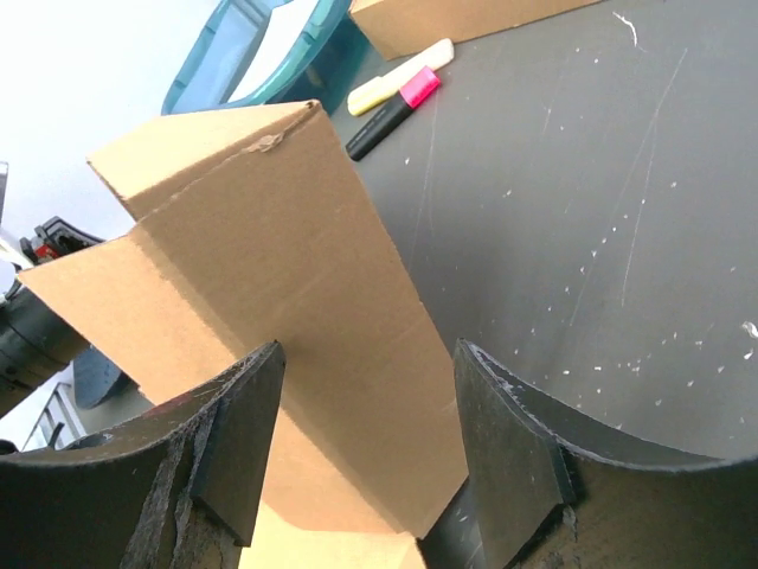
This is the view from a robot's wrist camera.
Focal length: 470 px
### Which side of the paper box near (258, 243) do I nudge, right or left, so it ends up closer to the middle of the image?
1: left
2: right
1: left

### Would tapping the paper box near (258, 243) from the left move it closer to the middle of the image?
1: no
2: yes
2: yes

